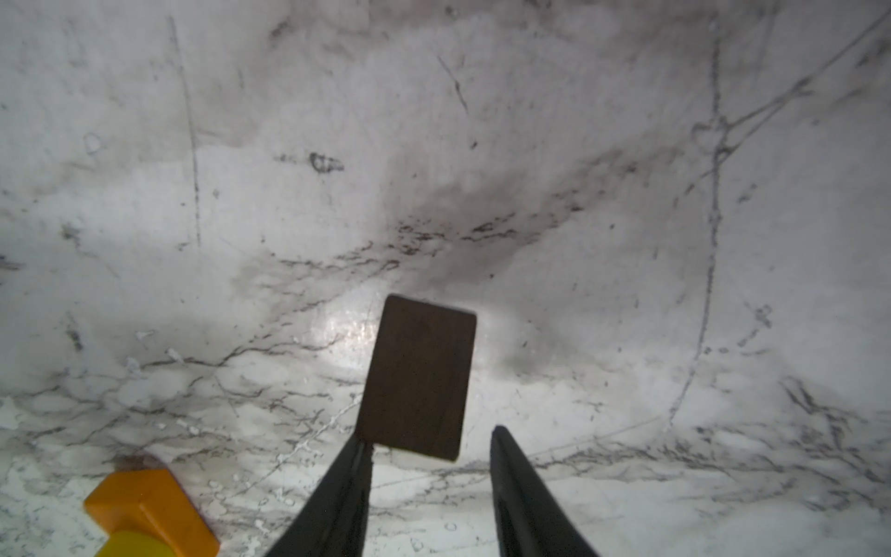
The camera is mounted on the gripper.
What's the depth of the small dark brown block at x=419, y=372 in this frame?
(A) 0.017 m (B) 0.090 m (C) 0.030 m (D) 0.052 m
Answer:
(B) 0.090 m
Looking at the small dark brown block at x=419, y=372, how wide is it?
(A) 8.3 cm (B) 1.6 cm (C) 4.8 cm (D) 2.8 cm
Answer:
(D) 2.8 cm
